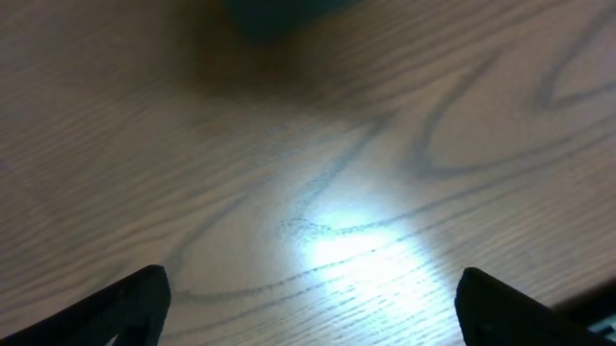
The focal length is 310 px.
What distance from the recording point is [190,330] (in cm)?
23.7

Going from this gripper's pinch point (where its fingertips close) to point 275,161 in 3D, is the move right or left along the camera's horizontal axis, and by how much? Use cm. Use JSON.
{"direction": "left", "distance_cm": 2.3}

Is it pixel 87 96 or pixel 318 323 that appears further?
pixel 318 323

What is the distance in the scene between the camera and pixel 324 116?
213 millimetres

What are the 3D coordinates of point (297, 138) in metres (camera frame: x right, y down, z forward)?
(-0.009, -0.024, 0.215)

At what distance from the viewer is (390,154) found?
0.718 ft

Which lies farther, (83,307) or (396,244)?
(396,244)

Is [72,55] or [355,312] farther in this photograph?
[355,312]

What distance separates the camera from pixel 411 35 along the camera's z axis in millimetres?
206

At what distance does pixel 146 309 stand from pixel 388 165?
0.173 metres

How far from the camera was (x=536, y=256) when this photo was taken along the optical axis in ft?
0.777

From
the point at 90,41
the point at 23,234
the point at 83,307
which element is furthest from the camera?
the point at 23,234

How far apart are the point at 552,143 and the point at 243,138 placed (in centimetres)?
22.0

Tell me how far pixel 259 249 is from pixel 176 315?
8.3 centimetres

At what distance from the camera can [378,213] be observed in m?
0.226

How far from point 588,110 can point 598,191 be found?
0.062 metres

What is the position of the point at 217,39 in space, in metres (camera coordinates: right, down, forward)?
(-0.061, -0.087, 0.202)

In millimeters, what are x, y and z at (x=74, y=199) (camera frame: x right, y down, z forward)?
(-165, 18, 217)

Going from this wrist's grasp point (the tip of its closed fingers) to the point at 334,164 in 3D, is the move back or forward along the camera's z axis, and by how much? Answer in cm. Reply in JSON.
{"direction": "forward", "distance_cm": 12.4}

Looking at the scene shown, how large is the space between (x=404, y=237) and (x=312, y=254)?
6.9cm

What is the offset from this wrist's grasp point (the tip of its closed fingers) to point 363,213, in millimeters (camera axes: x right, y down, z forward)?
(39, -4, 131)

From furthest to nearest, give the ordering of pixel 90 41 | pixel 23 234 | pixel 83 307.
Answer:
pixel 23 234 > pixel 90 41 > pixel 83 307

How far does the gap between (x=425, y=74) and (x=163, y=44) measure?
175mm

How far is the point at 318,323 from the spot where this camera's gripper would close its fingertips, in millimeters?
166

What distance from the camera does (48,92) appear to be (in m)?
0.204

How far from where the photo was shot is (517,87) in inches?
8.42

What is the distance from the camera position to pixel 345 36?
8.05 inches
